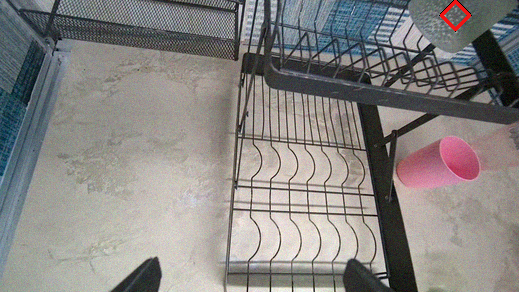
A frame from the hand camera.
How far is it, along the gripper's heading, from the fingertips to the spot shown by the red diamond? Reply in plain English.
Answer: Approximately 15.8 cm.
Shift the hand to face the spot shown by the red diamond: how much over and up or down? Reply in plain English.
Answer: Shift it 19.6 cm right and 11.7 cm up.
